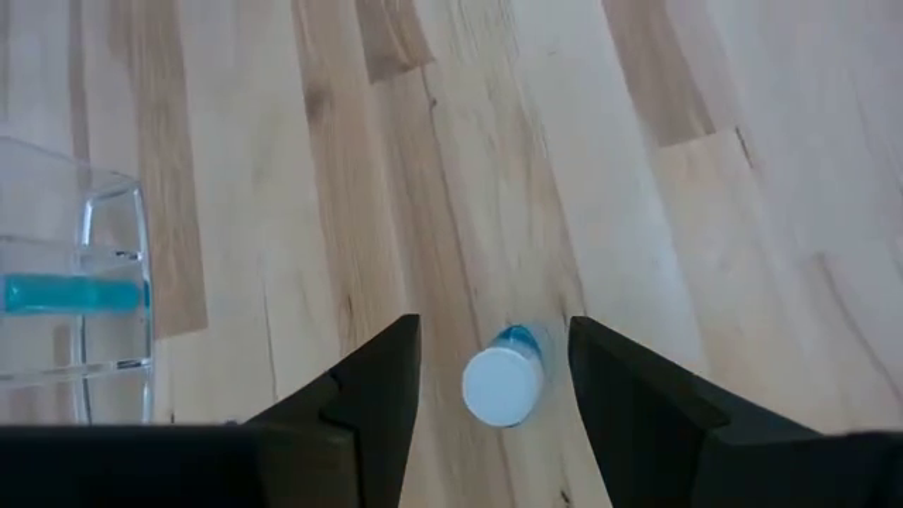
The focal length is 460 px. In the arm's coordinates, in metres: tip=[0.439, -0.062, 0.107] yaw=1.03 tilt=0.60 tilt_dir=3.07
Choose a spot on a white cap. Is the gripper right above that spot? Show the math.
White cap: at (502, 373)
Spot straight below the gripper: (520, 334)
Gap right in the image ≈ -0.004 m
Gap up in the image ≈ -0.011 m
Image right, in the arm's axes = (cos(yaw), sin(yaw)) = (cos(1.03), sin(1.03)) = (0.515, 0.857)
Image up, in the arm's axes = (-sin(yaw), cos(yaw)) = (-0.857, 0.515)
Move = gap right × image right + gap up × image up = -0.004 × (0.515, 0.857) + (-0.011) × (-0.857, 0.515) = (0.007, -0.009) m
Target = tip + move = (0.439, -0.062) + (0.007, -0.009) = (0.446, -0.071) m
Distance to move = √(0.007² + (-0.009)²) = 0.011 m
Lined up (within 0.02 m)? 0.011 < 0.02, so yes
